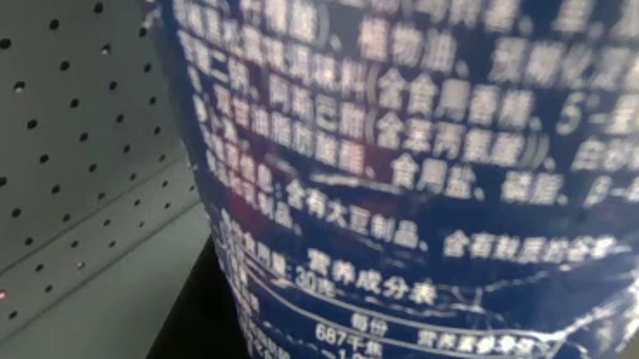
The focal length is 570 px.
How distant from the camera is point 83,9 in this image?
294mm

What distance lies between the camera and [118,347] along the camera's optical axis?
36.7 centimetres

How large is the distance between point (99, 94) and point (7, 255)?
0.349 ft

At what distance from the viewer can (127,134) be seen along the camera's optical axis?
1.198 ft

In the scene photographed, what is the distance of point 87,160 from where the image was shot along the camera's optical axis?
347mm

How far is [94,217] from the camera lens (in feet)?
1.23

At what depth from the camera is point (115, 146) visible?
0.36 metres

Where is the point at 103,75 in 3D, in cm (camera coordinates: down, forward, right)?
(-5.8, 32.4, -12.1)

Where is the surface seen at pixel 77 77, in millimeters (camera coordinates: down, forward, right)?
(-55, 311, -130)

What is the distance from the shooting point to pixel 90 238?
0.38m

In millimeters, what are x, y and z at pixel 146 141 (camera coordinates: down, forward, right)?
(-25, 382, -115)

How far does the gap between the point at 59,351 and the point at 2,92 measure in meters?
0.17

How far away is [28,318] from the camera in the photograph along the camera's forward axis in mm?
367

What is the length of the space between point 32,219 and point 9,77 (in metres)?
0.09

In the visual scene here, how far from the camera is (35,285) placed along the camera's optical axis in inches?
14.16
